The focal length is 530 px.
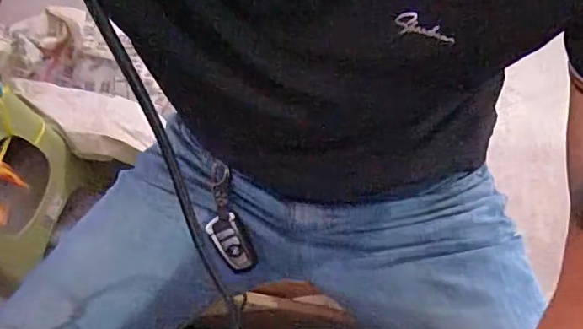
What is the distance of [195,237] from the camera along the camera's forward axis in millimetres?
603

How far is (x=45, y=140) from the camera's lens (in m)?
1.027

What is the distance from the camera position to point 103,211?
2.044 feet

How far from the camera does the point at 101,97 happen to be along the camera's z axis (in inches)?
48.58

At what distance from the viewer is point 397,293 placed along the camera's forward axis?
0.557 m

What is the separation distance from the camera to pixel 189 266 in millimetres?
607

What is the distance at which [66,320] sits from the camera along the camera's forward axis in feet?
1.812

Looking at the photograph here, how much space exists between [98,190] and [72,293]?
2.071 feet

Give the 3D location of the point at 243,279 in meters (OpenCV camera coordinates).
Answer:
(-0.056, 0.134, 0.614)

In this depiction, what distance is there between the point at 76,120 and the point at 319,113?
0.802 meters

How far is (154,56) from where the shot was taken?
0.458 meters

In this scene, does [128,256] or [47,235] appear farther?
[47,235]

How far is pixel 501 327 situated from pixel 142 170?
0.427 metres

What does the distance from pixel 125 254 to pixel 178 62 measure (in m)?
0.237

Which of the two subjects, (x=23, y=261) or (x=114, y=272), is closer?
(x=114, y=272)

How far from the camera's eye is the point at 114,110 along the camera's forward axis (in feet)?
3.736

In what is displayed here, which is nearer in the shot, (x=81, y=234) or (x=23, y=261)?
(x=81, y=234)

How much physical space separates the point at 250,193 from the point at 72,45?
3.455 feet

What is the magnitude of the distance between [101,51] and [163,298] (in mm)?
906

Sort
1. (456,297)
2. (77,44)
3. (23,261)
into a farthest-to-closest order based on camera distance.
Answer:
(77,44), (23,261), (456,297)

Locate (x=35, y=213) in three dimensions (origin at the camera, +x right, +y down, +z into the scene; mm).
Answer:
(-495, 95, 1018)

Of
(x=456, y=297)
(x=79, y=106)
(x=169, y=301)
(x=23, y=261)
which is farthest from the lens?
(x=79, y=106)

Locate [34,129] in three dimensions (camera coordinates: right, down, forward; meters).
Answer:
(-0.490, -0.067, 1.003)
